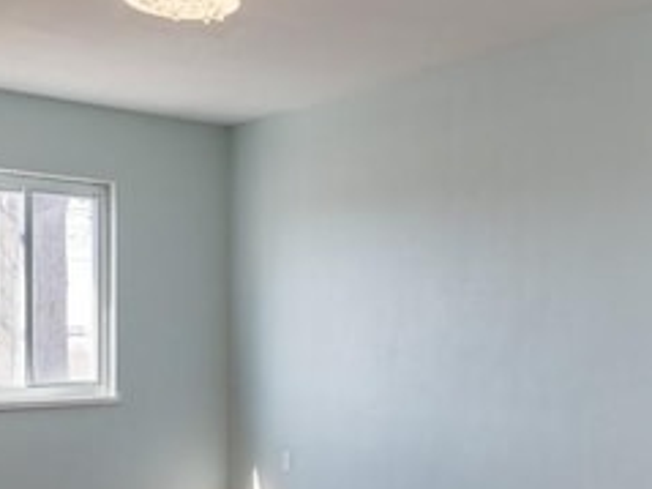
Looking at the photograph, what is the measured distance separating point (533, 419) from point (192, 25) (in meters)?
2.27

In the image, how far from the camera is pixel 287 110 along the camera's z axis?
5913mm

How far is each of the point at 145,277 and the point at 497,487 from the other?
2.65 metres

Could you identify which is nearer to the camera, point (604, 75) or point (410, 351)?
point (604, 75)

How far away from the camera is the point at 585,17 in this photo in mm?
4056

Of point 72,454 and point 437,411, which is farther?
point 72,454

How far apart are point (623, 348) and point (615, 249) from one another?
41 centimetres

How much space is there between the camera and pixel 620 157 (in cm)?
401

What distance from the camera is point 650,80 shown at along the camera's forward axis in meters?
3.91

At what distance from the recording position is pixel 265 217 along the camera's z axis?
611 cm

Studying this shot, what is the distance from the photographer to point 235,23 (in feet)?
13.8

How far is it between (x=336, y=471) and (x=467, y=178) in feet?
6.14

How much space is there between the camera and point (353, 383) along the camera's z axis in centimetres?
538

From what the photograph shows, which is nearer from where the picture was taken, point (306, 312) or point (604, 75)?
point (604, 75)

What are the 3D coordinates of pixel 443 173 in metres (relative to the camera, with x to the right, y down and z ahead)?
(0.60, -0.35, 4.86)

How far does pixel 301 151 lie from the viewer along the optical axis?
19.2 ft

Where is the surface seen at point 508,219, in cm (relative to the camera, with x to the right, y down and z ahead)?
(86, -11, 448)

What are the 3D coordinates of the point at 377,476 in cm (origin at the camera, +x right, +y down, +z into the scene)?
(28, 125, 515)

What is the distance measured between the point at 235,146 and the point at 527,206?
8.30ft

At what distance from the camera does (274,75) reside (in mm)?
5067

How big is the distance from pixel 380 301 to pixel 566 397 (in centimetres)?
136
